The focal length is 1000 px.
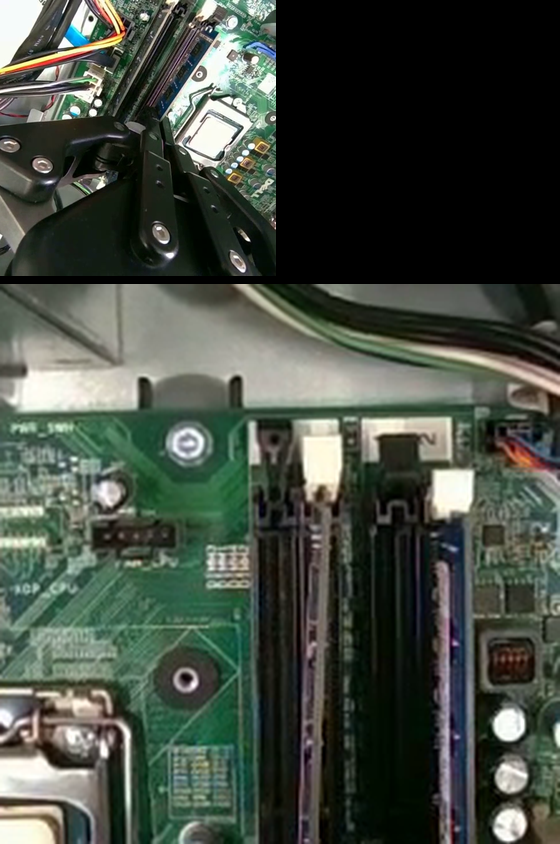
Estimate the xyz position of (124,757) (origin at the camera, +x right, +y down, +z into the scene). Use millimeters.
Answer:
(-29, 35, 185)

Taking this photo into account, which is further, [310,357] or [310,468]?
[310,357]

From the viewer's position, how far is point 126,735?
184 millimetres

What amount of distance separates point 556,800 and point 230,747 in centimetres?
6.1

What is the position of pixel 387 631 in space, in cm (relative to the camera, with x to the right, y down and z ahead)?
(1.9, 1.2, 17.6)

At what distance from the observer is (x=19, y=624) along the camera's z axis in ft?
0.603

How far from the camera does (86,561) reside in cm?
18.3

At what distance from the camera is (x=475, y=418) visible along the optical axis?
0.598 ft

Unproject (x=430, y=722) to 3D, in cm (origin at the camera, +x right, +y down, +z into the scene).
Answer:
(2.6, 2.7, 17.2)

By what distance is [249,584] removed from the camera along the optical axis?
182 millimetres

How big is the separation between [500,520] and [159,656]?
0.068 metres

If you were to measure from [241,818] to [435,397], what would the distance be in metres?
0.087

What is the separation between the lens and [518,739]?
0.177 metres

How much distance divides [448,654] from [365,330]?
59mm

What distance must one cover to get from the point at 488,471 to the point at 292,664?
51 millimetres

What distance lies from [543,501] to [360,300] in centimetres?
5.2

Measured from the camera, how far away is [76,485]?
7.15 inches

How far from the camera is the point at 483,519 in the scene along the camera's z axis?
18.5cm

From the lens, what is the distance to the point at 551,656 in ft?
0.608

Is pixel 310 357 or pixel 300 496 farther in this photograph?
pixel 310 357
